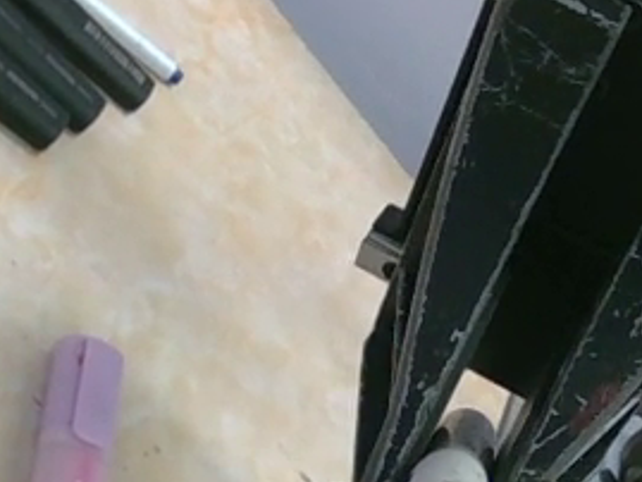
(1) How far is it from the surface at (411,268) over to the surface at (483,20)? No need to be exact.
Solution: 0.06 meters
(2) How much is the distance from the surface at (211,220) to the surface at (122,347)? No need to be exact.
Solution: 0.10 meters
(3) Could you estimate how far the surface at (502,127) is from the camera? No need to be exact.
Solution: 0.19 meters
